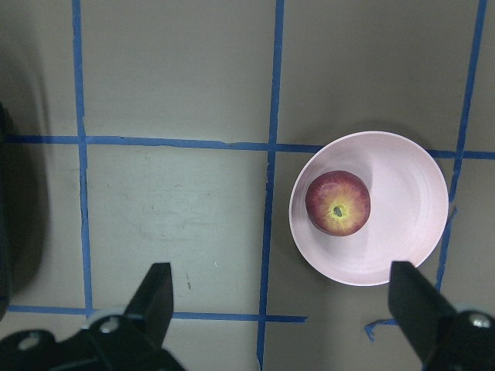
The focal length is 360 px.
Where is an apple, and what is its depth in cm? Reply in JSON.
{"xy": [337, 196], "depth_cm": 39.5}
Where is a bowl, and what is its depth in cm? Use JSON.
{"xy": [403, 178], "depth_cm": 45.8}
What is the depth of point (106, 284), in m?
0.485
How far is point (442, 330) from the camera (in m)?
0.106
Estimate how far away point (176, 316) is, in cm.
49.6
